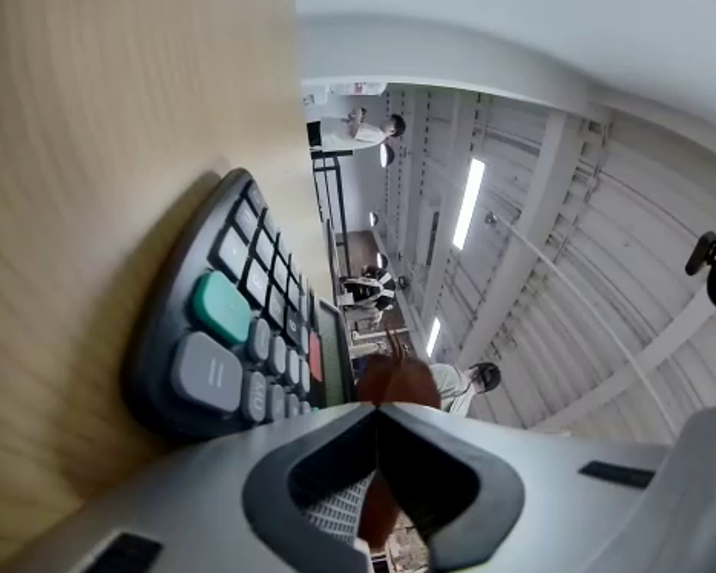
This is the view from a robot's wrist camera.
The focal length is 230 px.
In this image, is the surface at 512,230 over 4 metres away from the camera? no
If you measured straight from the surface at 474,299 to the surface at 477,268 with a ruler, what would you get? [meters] 0.52
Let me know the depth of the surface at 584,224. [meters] 1.57
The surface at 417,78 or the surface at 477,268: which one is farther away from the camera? surface at 477,268
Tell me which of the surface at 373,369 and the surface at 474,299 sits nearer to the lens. surface at 373,369
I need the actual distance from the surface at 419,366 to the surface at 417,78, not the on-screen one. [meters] 1.39
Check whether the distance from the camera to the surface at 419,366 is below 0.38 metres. yes
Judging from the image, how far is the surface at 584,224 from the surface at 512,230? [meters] 0.75
